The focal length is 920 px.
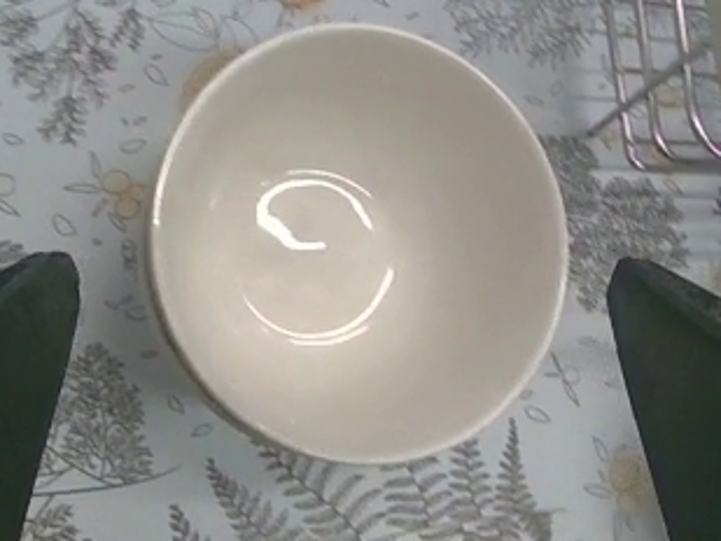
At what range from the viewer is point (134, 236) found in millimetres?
309

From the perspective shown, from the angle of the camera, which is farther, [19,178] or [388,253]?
[388,253]

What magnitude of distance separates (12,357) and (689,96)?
332 millimetres

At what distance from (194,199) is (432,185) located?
7.7 cm

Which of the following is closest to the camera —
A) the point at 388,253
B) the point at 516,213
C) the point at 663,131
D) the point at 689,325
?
the point at 689,325

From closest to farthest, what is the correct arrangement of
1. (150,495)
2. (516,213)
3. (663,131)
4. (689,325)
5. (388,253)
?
(689,325)
(516,213)
(150,495)
(388,253)
(663,131)

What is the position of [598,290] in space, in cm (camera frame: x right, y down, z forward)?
(9.3, 0.7, 36.1)

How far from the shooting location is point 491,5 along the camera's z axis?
36.7 centimetres

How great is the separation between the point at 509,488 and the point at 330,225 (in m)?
0.11

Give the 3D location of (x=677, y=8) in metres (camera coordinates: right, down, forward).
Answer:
(0.144, -0.119, 0.405)

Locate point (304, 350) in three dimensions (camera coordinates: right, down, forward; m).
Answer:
(-0.019, 0.027, 0.317)

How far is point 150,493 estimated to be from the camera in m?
0.30

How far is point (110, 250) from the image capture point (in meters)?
0.31

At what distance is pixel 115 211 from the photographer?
30.9 cm

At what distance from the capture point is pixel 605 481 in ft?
1.14

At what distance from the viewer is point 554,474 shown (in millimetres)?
342

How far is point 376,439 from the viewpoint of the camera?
25.0cm

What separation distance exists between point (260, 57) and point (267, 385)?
4.42 inches

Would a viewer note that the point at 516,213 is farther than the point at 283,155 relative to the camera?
No

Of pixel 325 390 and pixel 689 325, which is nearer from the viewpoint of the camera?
pixel 689 325

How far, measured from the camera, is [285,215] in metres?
0.32

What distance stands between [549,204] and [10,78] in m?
0.18

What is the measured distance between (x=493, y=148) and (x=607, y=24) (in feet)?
0.47
